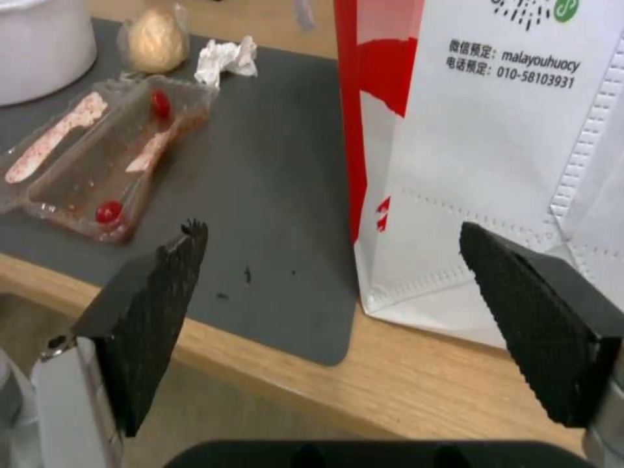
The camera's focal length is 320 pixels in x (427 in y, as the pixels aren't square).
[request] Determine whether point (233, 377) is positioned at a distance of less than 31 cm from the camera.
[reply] yes
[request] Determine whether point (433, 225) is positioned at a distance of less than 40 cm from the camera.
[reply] yes
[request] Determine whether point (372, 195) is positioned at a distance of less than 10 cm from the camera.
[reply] no
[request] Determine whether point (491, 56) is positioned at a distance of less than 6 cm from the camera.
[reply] no
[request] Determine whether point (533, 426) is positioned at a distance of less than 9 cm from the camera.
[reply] no
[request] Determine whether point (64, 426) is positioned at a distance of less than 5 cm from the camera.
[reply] no
